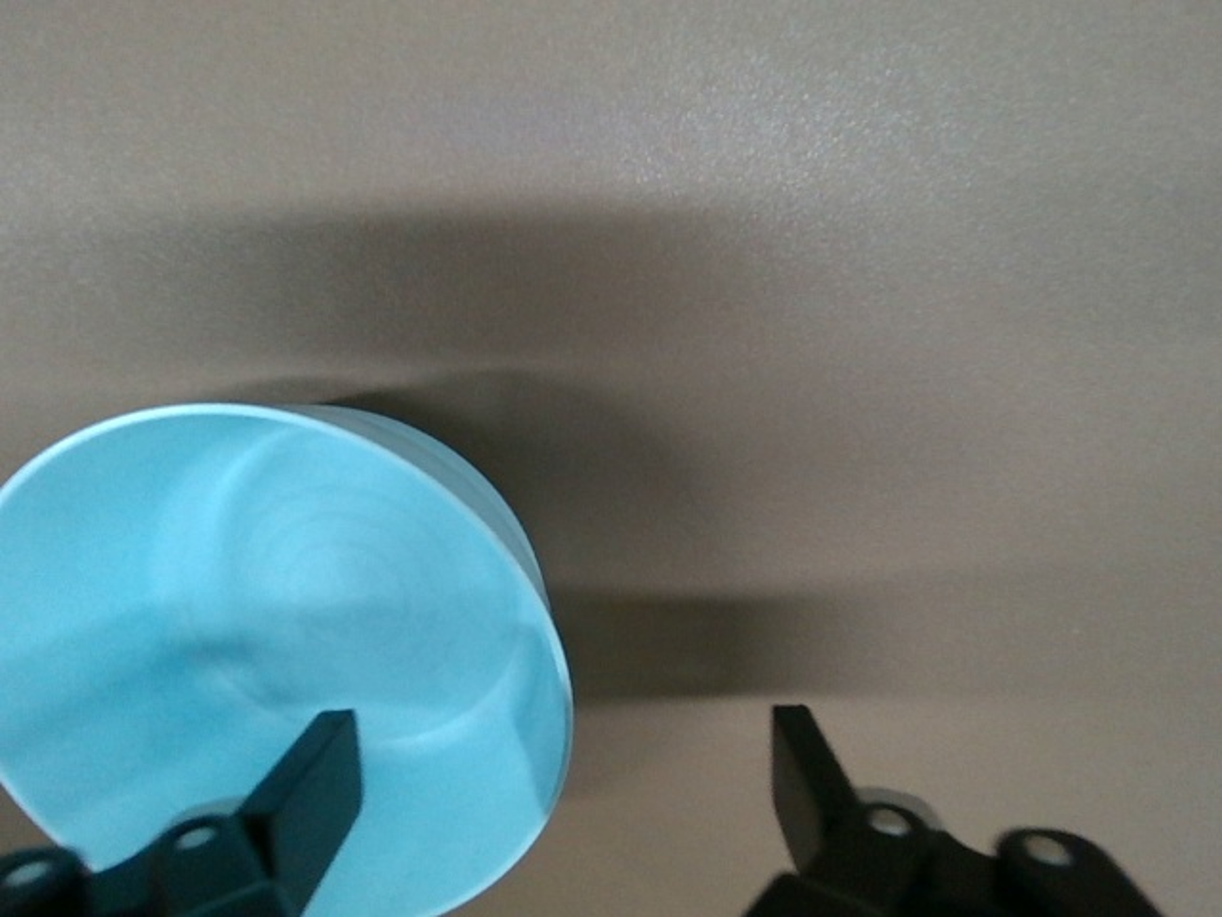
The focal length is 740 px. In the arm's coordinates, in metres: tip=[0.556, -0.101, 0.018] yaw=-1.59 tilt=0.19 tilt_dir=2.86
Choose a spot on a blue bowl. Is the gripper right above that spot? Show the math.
Blue bowl: pixel (258, 640)
Where the gripper would land: (567, 730)
Gap right in the image ≈ -0.082 m
Gap up in the image ≈ 0.005 m
Image right, in the arm's axes = (cos(yaw), sin(yaw)) = (cos(-1.59), sin(-1.59)) = (-0.019, -1.000)
Image up, in the arm's axes = (-sin(yaw), cos(yaw)) = (1.000, -0.019)
Move = gap right * image right + gap up * image up = -0.082 * (-0.019, -1.000) + 0.005 * (1.000, -0.019) = (0.007, 0.082) m
Goal = tip + move = (0.556, -0.101) + (0.007, 0.082) = (0.563, -0.019) m
Length of the move = sqrt(0.007^2 + 0.082^2) = 0.082 m
Lined up (within 0.02 m)? 0.082 >= 0.02, so no
